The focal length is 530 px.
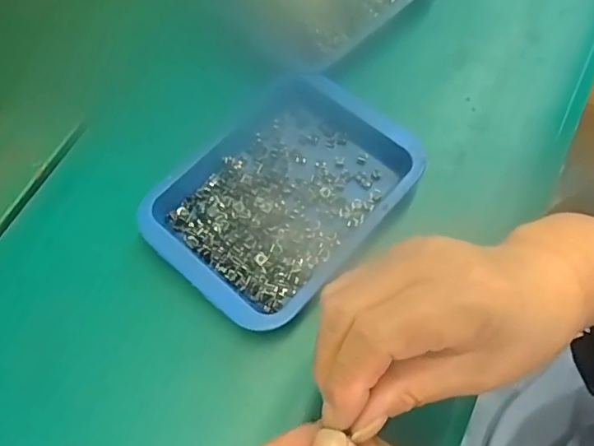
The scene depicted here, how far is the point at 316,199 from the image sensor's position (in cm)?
33.7

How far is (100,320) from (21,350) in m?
0.049

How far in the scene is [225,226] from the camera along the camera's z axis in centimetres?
32.8

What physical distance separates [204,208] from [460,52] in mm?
219

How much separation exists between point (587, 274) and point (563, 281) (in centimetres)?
1.5

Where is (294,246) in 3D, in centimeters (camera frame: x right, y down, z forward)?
(-0.2, 1.4, 32.5)

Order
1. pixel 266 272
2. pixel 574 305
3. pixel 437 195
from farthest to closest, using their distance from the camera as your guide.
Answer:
pixel 437 195
pixel 266 272
pixel 574 305

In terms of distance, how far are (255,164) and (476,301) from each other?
7.82 inches

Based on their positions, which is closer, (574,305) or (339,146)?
(574,305)

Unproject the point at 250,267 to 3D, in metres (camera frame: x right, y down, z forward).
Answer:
(-0.028, 0.027, 0.319)

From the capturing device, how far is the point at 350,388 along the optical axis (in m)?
0.188

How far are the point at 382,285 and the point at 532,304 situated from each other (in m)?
0.057

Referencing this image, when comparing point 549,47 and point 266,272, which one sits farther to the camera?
point 549,47

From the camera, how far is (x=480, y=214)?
0.342m

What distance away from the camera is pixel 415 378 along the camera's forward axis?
0.665 ft

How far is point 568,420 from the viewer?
378mm

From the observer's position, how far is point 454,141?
36.2 cm

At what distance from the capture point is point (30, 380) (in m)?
0.327

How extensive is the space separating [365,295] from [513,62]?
26.5 centimetres

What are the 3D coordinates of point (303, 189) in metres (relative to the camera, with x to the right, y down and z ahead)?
(0.004, -0.021, 0.340)

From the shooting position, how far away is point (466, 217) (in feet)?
1.130

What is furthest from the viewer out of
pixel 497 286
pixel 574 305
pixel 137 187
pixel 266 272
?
pixel 137 187

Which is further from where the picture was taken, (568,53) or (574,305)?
(568,53)
